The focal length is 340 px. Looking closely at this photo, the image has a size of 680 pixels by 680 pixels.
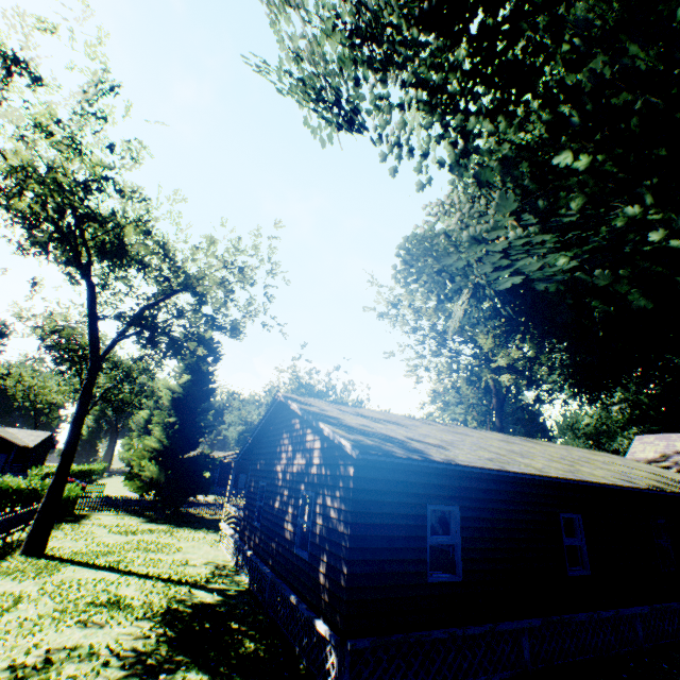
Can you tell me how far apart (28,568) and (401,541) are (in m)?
13.7

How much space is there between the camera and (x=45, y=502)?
14.4 metres

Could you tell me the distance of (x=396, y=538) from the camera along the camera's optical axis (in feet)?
25.2

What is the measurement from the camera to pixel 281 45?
9.09 metres

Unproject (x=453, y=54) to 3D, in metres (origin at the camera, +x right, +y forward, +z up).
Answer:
(2.91, 8.74, 7.34)

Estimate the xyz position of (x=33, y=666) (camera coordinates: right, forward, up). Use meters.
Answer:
(-6.00, 6.66, -6.40)

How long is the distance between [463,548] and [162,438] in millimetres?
27515

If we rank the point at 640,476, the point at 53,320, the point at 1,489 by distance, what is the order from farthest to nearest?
the point at 53,320, the point at 1,489, the point at 640,476

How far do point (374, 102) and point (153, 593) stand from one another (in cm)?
1670

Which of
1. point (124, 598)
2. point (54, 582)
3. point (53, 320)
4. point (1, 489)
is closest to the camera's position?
point (124, 598)

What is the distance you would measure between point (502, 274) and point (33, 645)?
43.7 feet

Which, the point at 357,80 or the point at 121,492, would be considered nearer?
the point at 357,80

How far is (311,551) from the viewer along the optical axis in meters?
8.56

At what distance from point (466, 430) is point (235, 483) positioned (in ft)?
180

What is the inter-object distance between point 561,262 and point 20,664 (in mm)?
13443

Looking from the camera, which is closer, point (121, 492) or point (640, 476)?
point (640, 476)

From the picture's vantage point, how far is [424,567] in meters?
7.75

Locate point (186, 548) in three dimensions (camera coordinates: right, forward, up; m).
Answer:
(-7.80, 17.27, -10.60)

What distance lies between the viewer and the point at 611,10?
10.4 metres

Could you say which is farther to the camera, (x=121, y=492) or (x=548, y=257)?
(x=121, y=492)

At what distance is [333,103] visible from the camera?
9.67m

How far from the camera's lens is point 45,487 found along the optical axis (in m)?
23.8

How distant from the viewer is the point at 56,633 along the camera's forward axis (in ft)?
26.4
